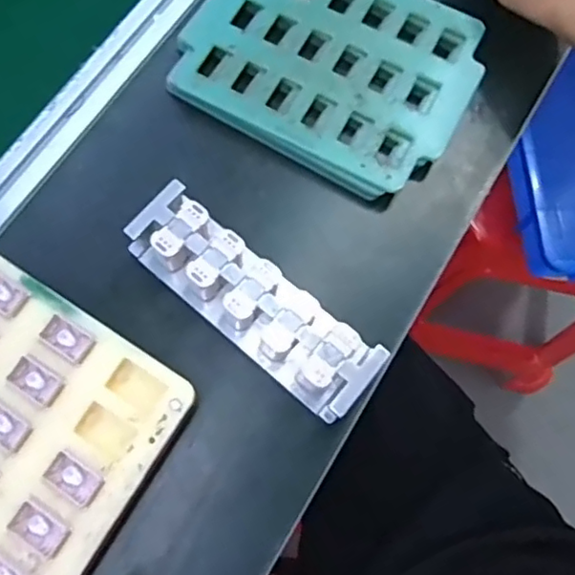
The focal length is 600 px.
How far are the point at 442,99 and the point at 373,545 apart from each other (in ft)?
1.19

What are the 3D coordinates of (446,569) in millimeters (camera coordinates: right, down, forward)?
(107, 192, 444)

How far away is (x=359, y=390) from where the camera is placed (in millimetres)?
393

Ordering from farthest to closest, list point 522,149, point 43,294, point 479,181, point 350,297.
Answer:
point 522,149 > point 479,181 > point 350,297 > point 43,294

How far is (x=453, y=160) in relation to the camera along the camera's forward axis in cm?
49.6

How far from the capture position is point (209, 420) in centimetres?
43.3

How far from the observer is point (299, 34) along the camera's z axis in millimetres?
493

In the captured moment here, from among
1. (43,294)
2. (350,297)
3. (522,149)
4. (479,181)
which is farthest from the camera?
(522,149)

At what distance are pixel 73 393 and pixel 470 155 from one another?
0.35m

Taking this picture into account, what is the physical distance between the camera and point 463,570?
0.43 m

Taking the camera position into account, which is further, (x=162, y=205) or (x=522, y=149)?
(x=522, y=149)

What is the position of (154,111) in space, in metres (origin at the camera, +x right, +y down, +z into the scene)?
(-0.111, -0.147, 0.483)

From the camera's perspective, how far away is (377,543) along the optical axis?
515 millimetres

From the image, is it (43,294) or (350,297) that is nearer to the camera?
(43,294)

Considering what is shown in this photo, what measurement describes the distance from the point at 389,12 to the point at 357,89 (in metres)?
0.09

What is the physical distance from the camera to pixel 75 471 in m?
0.36

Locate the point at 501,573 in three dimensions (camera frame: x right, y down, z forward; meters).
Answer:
(0.131, 0.176, 0.405)

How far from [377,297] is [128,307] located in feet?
0.59

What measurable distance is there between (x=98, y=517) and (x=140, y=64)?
0.35 metres

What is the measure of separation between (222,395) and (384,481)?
180 mm

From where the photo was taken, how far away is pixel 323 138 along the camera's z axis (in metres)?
0.47

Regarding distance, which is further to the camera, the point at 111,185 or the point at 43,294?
the point at 111,185

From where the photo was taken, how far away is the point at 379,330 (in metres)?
0.44
